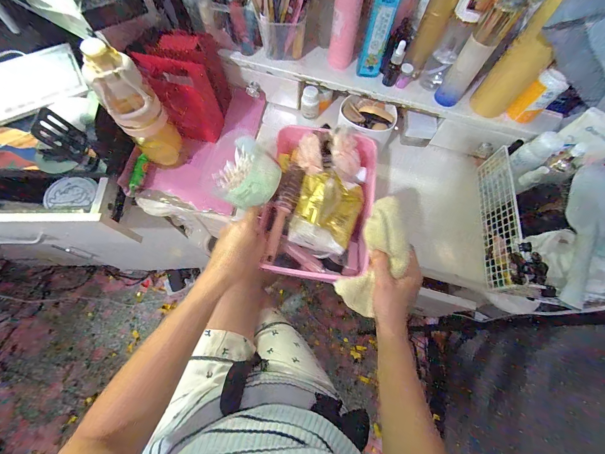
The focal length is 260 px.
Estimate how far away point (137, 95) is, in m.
0.402
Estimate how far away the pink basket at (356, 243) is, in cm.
44.2
